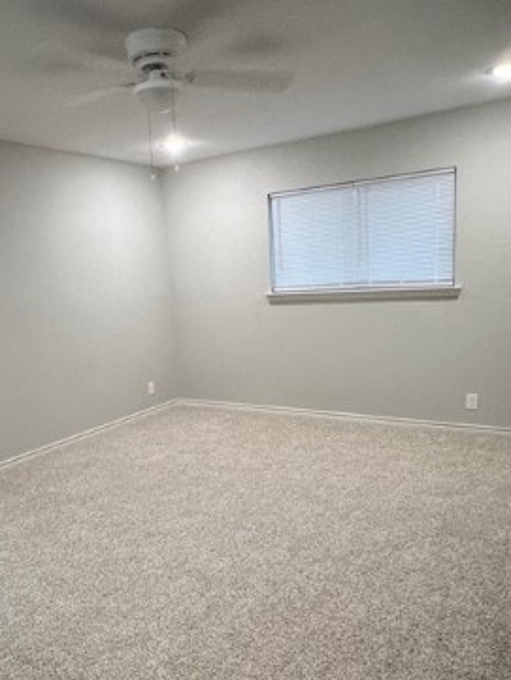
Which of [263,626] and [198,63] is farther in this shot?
[198,63]

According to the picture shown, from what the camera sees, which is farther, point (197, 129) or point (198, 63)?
point (197, 129)

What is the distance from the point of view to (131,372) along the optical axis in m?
5.19

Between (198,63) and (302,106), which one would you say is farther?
(302,106)

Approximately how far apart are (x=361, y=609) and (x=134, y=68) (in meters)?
2.59

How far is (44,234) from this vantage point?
4364 millimetres

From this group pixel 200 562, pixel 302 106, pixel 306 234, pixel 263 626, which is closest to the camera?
pixel 263 626

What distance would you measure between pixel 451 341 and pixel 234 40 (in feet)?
9.05

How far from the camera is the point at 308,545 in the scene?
8.96 feet

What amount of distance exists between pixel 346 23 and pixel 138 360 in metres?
3.44

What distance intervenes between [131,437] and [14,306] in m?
1.43

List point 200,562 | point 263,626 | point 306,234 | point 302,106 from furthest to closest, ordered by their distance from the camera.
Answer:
point 306,234
point 302,106
point 200,562
point 263,626

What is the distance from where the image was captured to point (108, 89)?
3114 millimetres

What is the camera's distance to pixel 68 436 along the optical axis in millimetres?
4566

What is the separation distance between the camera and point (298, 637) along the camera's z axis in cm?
204

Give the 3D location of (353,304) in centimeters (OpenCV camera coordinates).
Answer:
(77, -26, 480)

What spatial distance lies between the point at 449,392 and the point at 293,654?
2.99 m

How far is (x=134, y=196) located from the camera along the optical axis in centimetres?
524

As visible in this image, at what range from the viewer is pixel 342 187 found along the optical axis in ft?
15.6

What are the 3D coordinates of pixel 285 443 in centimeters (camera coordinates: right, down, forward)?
(20, 82, 434)

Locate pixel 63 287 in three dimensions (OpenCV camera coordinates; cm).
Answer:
(-160, -41, 452)

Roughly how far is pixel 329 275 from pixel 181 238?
1.51 meters

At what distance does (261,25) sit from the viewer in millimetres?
2526
